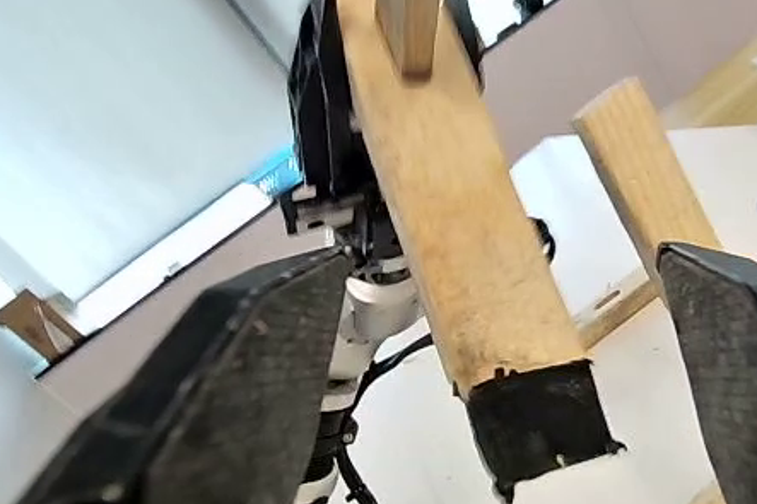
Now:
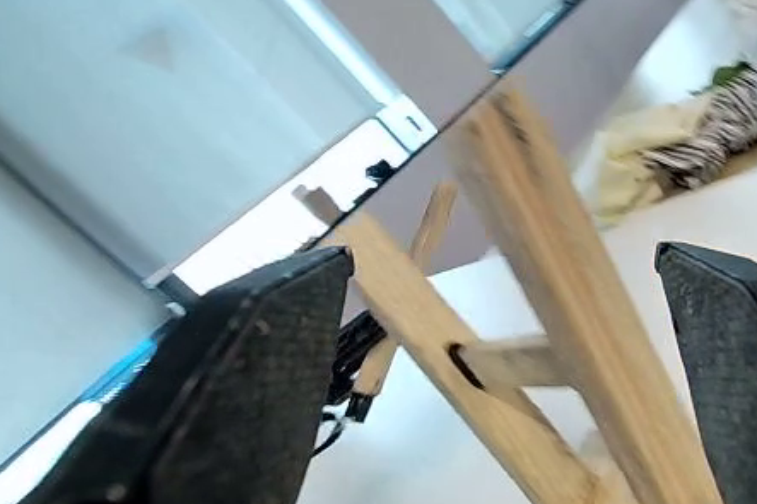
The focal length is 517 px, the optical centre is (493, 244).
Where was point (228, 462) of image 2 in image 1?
on the gripper
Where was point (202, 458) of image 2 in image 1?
on the gripper
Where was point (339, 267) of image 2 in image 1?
on the gripper
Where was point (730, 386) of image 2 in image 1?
on the gripper
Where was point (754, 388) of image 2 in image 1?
on the gripper
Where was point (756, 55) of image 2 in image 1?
out of view
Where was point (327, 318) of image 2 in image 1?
on the gripper
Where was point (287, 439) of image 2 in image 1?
on the gripper
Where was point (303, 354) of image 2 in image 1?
on the gripper
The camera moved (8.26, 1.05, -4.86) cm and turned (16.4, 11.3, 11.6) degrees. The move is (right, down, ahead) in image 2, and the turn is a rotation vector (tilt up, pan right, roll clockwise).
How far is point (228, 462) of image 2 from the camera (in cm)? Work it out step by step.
In image 1: it moves with the camera, so can't triangulate
Depth by eye ≈ 6.2 cm
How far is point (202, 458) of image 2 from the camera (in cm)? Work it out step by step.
In image 1: it moves with the camera, so can't triangulate
Depth by eye ≈ 5.9 cm
